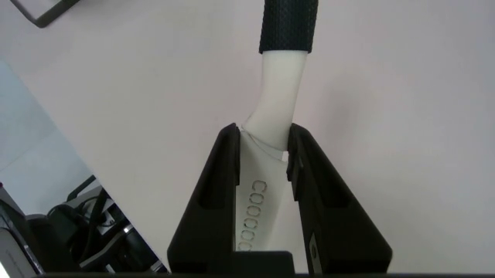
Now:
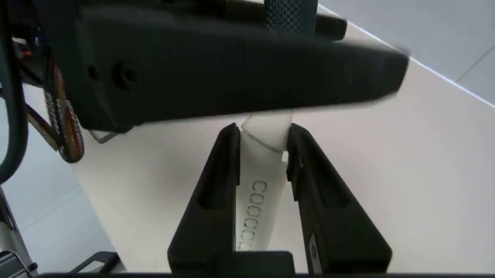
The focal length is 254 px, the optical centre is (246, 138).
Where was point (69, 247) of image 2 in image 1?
[62, 178]
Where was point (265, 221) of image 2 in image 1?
moved
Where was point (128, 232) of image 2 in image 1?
[92, 131]
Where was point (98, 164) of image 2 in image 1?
[40, 55]
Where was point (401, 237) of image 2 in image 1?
[421, 113]
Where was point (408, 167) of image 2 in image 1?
[437, 31]
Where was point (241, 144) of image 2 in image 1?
on the gripper
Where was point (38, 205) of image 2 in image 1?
[19, 140]
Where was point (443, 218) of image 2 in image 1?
[474, 89]
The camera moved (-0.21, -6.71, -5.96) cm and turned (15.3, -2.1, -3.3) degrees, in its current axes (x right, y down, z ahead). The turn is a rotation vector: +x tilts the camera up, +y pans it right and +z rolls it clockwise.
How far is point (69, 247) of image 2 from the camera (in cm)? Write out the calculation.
Same point in image 1: (62, 178)
Lens distortion: small
Corrected for the turn = (62, 178) rotated by (-15.3, 2.1, 3.3) degrees = (59, 239)
Shift in x = 59 - 69 = -10 px
Pixels from centre = 59 - 246 = -187 px
Depth = (focal length * move right - pixels from centre * move ahead) / shift = (254 * (-0.21) - (-187) * (-5.96)) / (-10) = (-53.34 - 1114.52) / (-10) = -1167.86 / (-10) = 116.8 cm
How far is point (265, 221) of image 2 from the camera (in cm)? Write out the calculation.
Same point in image 1: it moved, so can't triangulate
Estimated depth: about 13.5 cm
